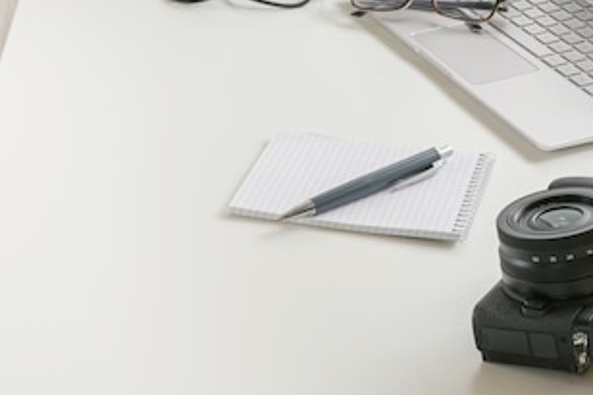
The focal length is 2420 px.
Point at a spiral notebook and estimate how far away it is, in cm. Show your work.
Pixel: (374, 212)
Endpoints: (247, 176), (480, 197)
Apparent size = sqrt((480 - 247)^2 + (197 - 176)^2) = 234 px
Physical size: about 15.4 cm
Depth = focal length * physical size / apparent size = 2420 * 15.4 / 234 = 159.3 cm
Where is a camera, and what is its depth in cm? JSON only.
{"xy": [584, 280], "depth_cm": 140.5}
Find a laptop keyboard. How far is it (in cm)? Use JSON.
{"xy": [592, 45], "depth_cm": 180.3}
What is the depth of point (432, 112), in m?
1.710
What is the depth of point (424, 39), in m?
1.819
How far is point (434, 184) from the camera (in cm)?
159.7
